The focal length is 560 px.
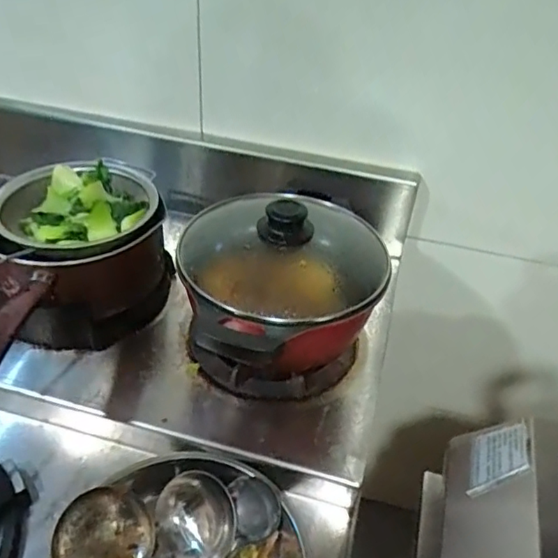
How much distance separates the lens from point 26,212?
75.3 centimetres

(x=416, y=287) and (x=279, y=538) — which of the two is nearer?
(x=279, y=538)

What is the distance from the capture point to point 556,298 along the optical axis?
0.89 m

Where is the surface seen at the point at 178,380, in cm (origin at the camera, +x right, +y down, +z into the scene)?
(-12.3, 12.5, 68.6)

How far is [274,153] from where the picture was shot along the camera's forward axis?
0.84 meters

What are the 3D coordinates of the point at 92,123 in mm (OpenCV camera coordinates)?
(-302, -252, 900)

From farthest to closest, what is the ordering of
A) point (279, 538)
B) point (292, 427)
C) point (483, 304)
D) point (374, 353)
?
point (483, 304) > point (374, 353) > point (292, 427) > point (279, 538)

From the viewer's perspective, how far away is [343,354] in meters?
0.70

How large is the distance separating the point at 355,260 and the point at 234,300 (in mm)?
199

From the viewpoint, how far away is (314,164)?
2.782ft

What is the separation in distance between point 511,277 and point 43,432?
2.343 feet

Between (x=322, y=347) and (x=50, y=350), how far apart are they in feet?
1.15

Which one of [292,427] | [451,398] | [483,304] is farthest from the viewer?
[451,398]

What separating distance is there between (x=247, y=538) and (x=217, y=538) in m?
0.03

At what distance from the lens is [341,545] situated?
0.59m

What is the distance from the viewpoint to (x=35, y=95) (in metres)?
1.35

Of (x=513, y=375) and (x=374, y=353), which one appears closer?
(x=374, y=353)

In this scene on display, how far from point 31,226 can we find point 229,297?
0.30 metres

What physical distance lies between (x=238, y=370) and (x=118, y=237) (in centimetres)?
21.9

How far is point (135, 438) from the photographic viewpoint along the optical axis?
2.118 feet

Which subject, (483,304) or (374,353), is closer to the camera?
(374,353)

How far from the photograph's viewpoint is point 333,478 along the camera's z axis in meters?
0.60

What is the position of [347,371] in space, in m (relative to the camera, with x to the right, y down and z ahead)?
(0.086, 0.117, 0.704)
